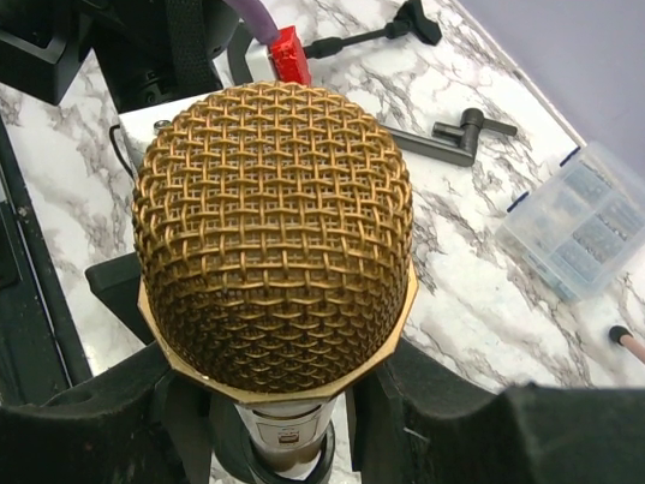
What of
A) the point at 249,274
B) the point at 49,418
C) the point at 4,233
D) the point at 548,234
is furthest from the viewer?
the point at 548,234

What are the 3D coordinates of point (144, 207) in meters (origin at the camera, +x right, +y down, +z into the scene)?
(-0.026, -0.005, 0.069)

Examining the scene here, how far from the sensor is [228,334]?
65mm

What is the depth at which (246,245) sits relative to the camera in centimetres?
6.2

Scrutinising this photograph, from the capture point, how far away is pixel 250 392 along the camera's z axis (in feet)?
0.247

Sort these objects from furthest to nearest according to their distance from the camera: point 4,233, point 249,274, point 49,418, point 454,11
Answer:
point 454,11 > point 4,233 > point 249,274 > point 49,418

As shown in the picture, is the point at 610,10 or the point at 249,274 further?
the point at 610,10

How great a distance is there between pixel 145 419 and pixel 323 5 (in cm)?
79.5

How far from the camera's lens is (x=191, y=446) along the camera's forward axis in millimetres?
87

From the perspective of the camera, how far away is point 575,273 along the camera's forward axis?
0.544 meters

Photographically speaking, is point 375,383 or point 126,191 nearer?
point 375,383

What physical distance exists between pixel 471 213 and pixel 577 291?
0.155 metres

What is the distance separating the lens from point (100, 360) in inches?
18.99

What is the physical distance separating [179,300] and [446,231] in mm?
563

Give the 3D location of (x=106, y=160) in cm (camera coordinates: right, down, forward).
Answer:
(-27.3, -10.3, 58.4)

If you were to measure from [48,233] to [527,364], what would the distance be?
0.572 metres

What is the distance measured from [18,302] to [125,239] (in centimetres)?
12.9

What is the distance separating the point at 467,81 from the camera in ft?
2.358

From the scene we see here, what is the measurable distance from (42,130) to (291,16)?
40.0 cm

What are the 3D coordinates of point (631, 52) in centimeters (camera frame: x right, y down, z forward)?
(38.8, -23.9, 59.7)

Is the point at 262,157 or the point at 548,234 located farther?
the point at 548,234

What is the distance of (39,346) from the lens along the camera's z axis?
47.9cm

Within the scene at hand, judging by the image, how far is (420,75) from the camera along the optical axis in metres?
0.712
